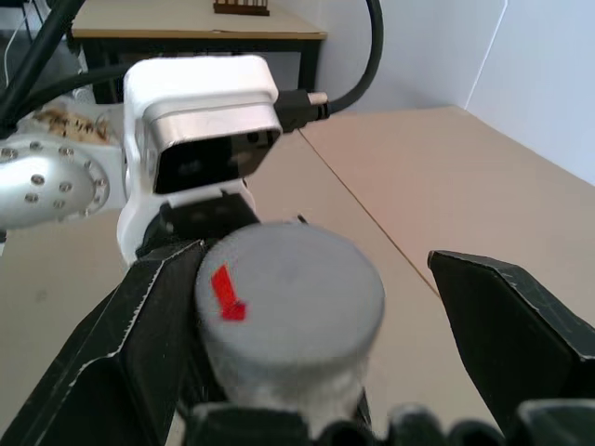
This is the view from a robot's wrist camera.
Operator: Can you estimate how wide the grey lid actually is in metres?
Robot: 0.044
